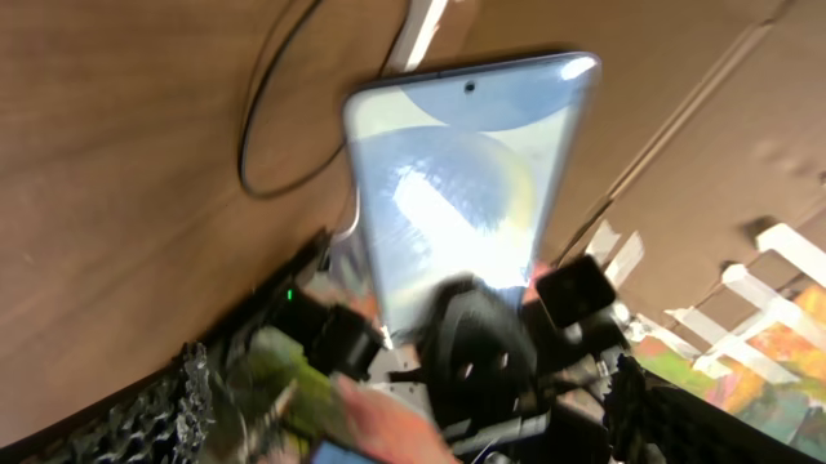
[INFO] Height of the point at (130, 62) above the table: 0.0 in
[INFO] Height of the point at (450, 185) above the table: 6.3 in
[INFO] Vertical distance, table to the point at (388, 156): 5.5 in
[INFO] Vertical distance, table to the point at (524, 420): 10.3 in
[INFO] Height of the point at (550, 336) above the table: 10.0 in
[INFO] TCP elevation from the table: 7.0 in
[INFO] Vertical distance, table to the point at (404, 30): 0.0 in
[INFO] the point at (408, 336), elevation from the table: 7.1 in
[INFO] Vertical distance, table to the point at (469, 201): 6.7 in
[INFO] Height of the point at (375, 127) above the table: 5.3 in
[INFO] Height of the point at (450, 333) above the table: 7.7 in
